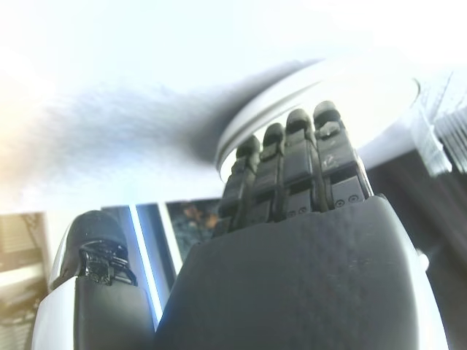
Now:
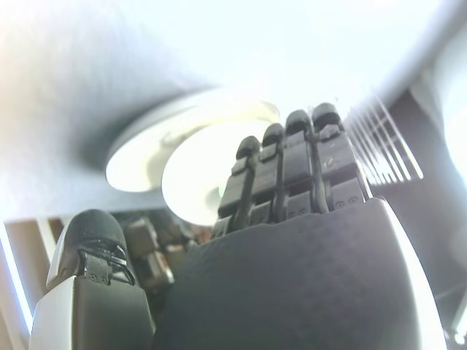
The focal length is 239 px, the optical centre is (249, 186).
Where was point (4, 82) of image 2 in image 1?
[130, 72]
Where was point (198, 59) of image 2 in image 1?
[319, 19]
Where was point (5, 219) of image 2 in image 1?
[134, 203]
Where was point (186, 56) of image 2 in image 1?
[306, 17]
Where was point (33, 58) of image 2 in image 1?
[154, 42]
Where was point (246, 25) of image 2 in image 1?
out of view
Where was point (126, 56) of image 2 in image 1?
[241, 27]
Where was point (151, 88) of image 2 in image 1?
[263, 65]
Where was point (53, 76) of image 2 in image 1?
[171, 61]
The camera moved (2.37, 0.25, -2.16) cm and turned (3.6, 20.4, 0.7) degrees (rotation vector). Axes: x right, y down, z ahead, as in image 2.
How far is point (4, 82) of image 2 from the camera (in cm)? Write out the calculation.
In image 1: (130, 72)
Lens distortion: too large to triangulate
Depth ≈ 12.1 cm
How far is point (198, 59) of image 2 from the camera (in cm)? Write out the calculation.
In image 1: (319, 19)
Lens distortion: small
Corrected for the turn = (319, 19) rotated by (-3.6, -20.4, -0.7) degrees = (229, 46)
Shift in x = 229 - 198 = 31 px
Pixels from centre = 229 - 249 = -20 px
Depth = (focal length · move right - pixels from centre · move ahead) / shift = (239 · 2.37 - (-20) · (-2.16)) / 31 = (566.43 - 43.2) / 31 = 523.23 / 31 = 16.9 cm
